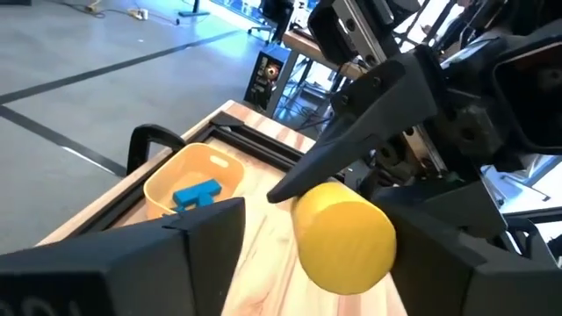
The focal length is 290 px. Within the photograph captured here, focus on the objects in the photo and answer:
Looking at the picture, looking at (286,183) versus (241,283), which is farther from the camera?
(241,283)

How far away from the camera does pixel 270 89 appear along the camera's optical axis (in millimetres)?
2535

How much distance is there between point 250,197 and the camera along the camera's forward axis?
1.657 ft

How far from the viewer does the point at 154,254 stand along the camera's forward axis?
51mm

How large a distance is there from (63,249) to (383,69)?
0.127 metres

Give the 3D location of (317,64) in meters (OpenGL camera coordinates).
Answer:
(0.363, 1.042, -3.072)

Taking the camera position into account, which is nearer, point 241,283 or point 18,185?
point 241,283

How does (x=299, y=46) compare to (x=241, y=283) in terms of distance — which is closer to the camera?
(x=241, y=283)

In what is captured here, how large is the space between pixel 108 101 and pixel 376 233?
220.7 centimetres

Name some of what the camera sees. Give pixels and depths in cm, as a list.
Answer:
- orange bin (190, 179): 47.1 cm

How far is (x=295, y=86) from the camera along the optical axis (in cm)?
280.7

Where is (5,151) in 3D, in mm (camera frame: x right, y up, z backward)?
(-1298, 44, -1316)

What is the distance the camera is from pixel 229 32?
4194 millimetres

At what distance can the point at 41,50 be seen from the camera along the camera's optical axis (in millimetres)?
2055

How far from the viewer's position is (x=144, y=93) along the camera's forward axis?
2.121 metres

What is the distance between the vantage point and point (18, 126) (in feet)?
4.758

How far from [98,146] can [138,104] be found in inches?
21.49

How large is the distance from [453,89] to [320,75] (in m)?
3.135
